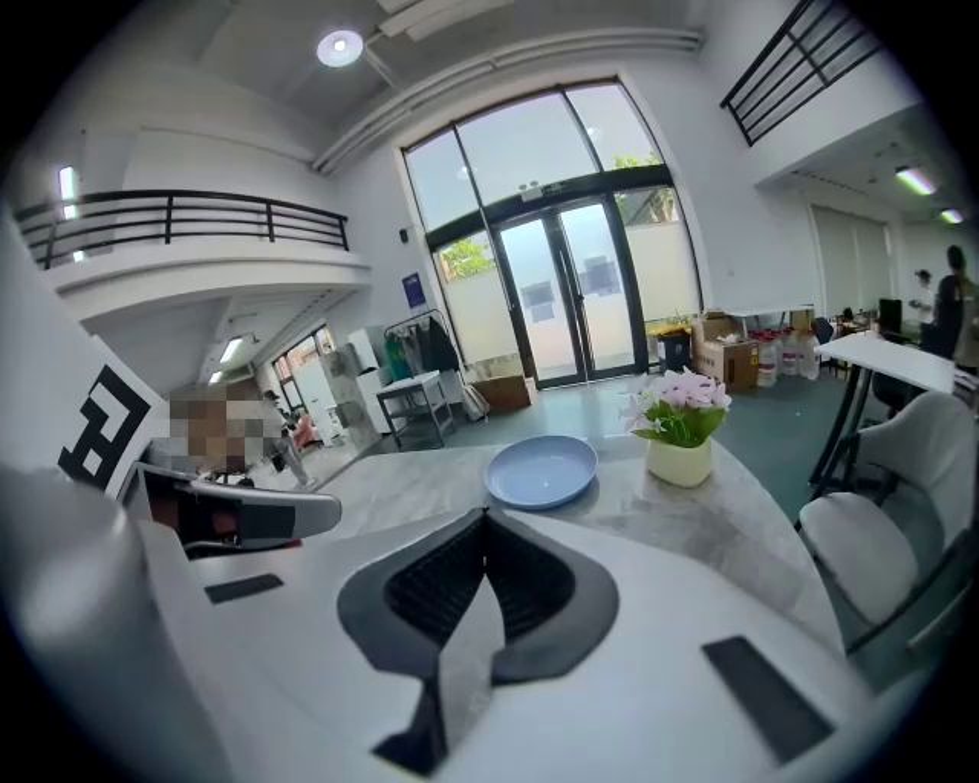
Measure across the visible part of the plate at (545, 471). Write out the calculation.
Real span: about 23.9 cm
Edge pixels: (485, 473), (594, 473)
Apparent span = 594 - 485 = 109 px
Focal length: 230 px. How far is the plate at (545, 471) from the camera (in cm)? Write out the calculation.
Distance = focal length * real span / apparent span = 230 * 23.9 / 109 = 50.4 cm
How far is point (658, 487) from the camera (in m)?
0.342
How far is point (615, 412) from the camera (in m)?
2.079
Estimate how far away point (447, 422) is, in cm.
258.2
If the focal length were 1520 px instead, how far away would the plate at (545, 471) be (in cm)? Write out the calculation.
Distance = focal length * real span / apparent span = 1520 * 23.9 / 109 = 333.3 cm
